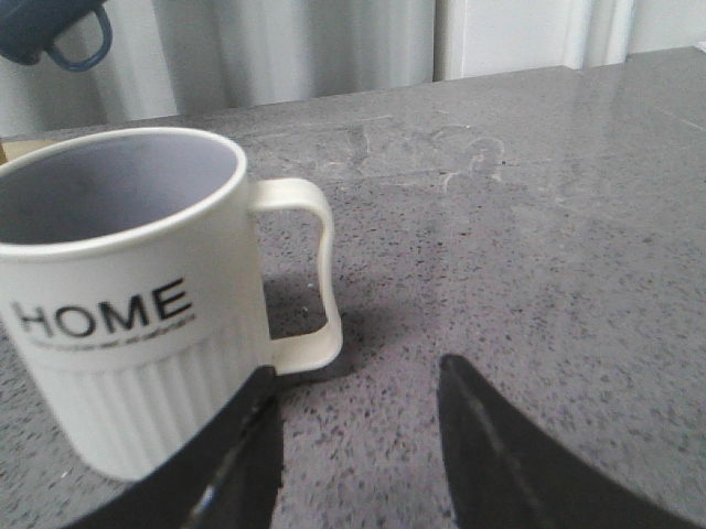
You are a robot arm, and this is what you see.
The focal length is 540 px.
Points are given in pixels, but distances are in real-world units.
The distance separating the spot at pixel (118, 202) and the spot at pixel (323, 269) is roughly 8.2 cm.
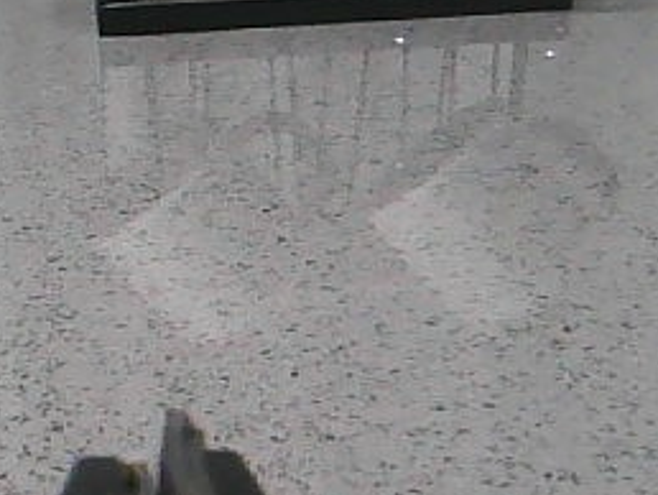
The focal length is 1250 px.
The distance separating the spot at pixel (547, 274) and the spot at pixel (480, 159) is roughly 9.0 cm.
